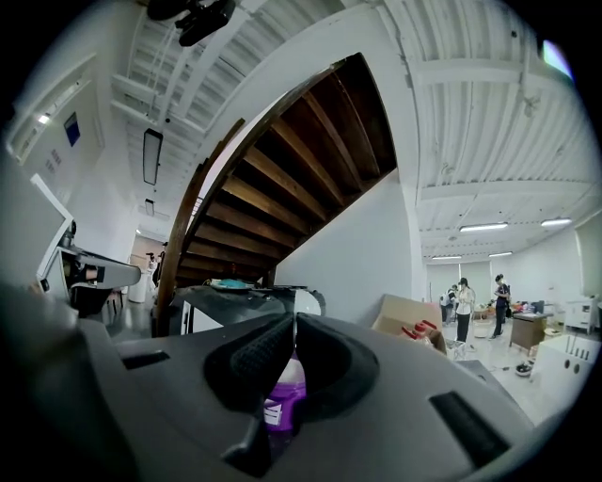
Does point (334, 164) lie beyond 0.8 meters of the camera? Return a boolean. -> true
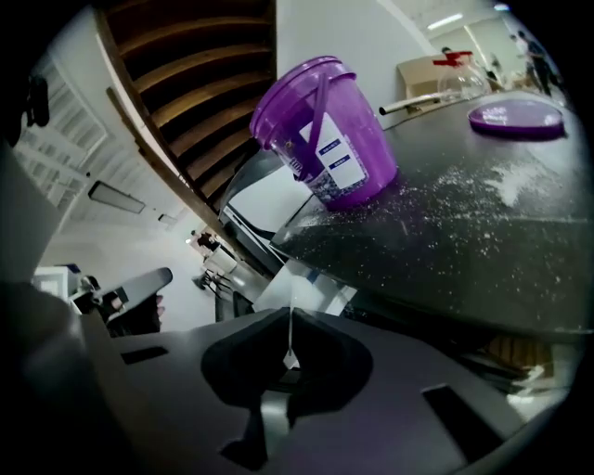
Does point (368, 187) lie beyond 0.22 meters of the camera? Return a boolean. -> false
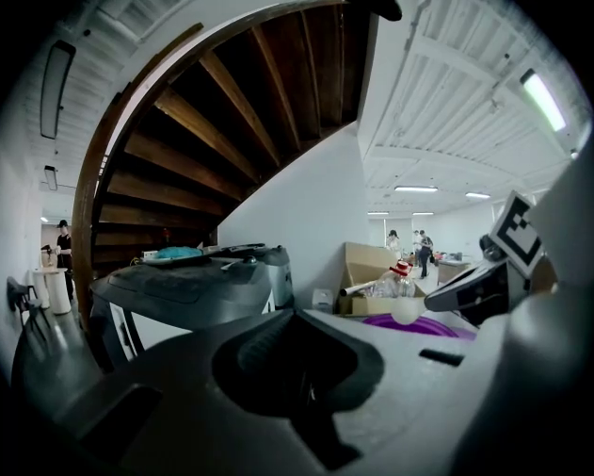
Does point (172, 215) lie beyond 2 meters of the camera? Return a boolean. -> false
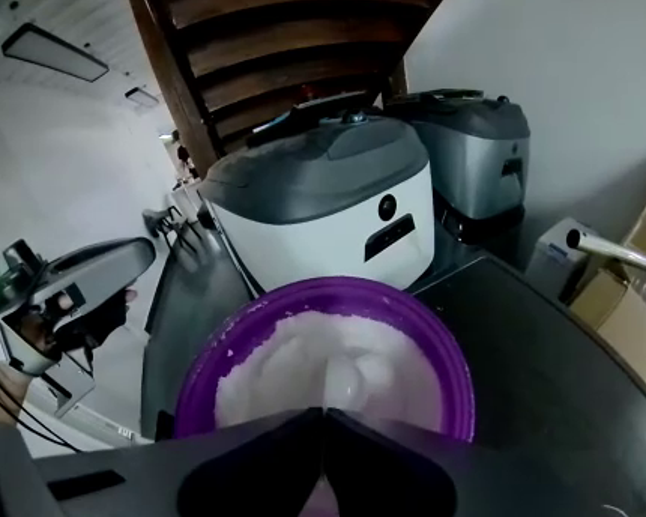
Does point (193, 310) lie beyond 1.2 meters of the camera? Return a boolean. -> true
